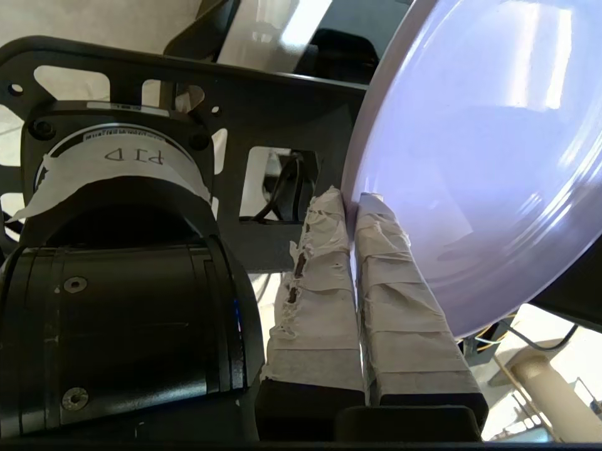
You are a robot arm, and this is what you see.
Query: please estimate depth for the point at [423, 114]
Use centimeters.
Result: Its depth is about 15.3 cm.
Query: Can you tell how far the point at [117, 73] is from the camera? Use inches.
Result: Estimated at 9.0 in.
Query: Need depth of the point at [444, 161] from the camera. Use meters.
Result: Looks like 0.175 m.
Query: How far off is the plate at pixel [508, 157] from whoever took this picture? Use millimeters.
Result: Its depth is about 190 mm.
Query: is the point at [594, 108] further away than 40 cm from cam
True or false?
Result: false
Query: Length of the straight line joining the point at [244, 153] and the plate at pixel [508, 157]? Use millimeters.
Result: approx 164 mm
